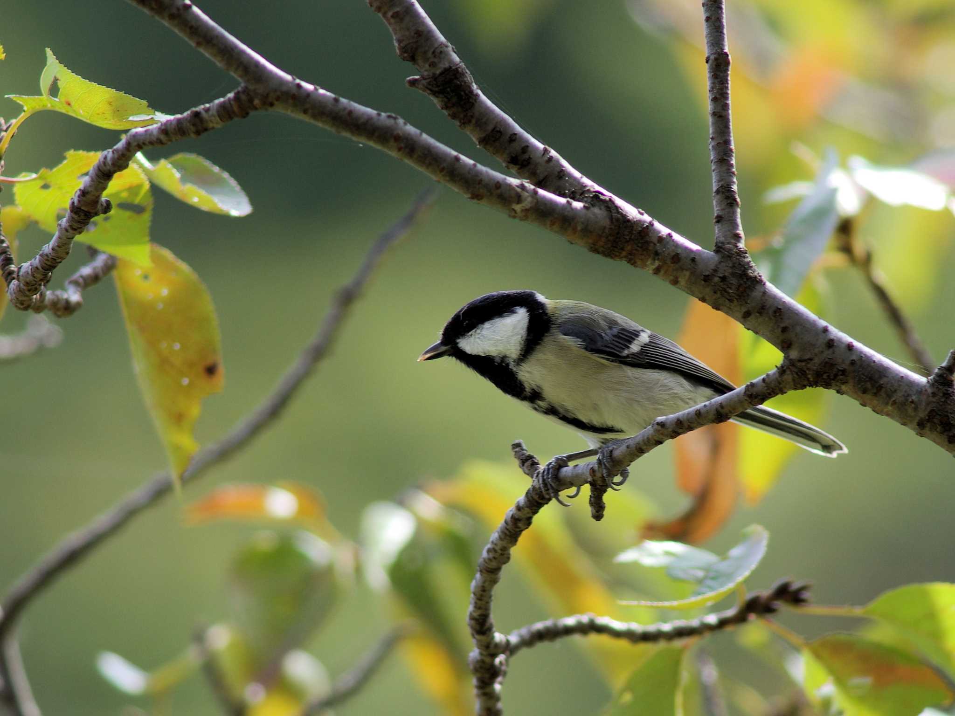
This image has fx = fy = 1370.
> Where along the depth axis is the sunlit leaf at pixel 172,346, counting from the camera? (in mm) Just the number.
366
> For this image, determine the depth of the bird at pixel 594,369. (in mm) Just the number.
471
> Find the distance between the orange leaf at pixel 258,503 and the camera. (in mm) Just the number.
471
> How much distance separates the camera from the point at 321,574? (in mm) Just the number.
463
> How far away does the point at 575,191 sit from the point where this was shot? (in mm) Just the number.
316
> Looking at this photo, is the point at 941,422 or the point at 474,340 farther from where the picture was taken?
point at 474,340
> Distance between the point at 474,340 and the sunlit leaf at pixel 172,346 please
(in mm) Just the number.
139
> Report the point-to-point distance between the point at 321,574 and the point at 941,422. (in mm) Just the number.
224
